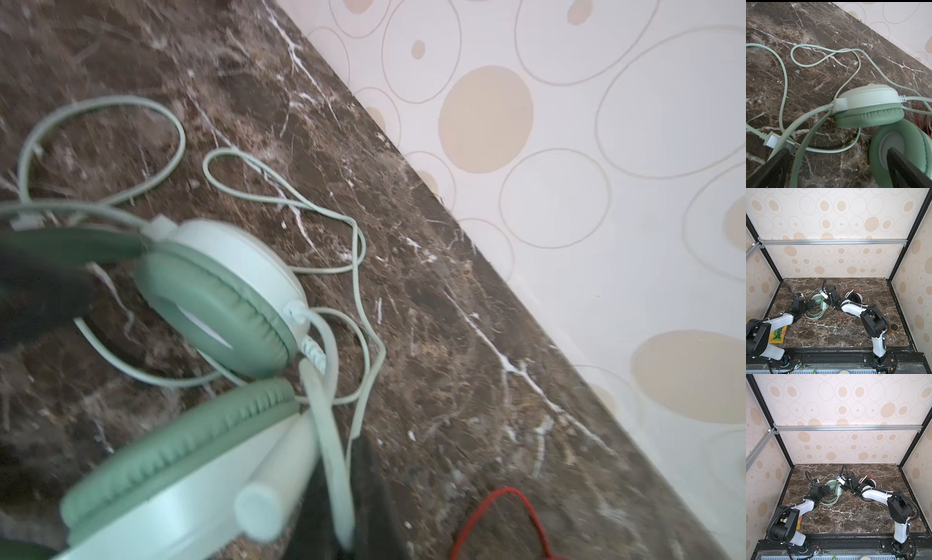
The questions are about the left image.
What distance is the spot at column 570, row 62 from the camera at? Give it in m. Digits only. 0.305
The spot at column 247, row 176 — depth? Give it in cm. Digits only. 29.3
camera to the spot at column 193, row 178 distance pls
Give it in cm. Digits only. 26.3
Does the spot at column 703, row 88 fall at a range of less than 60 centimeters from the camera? Yes.
